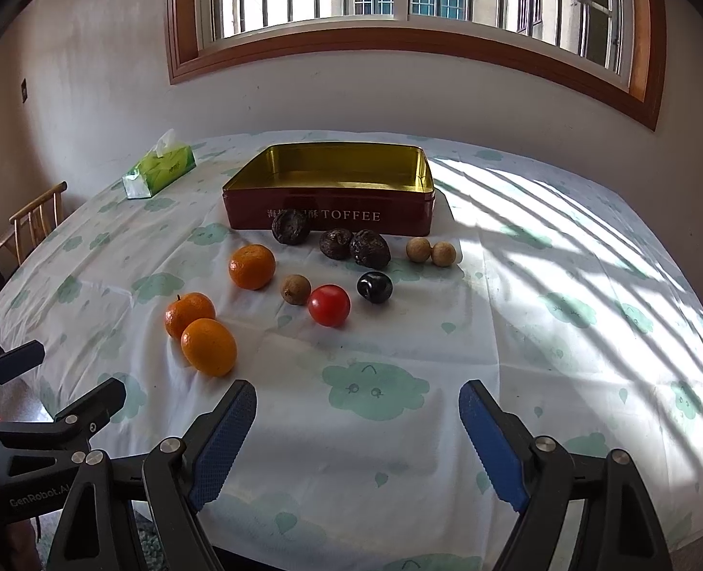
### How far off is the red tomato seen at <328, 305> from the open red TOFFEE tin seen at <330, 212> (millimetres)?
approx 131 mm

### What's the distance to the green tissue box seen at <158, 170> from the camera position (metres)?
0.432 m, roughly.

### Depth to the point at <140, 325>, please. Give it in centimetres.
Depth: 22.1 cm.

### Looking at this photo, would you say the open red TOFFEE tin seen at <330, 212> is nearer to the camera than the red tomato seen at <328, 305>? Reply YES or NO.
NO

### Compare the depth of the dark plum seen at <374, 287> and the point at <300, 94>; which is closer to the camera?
That would be the dark plum seen at <374, 287>.

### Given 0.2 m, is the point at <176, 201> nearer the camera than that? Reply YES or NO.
NO

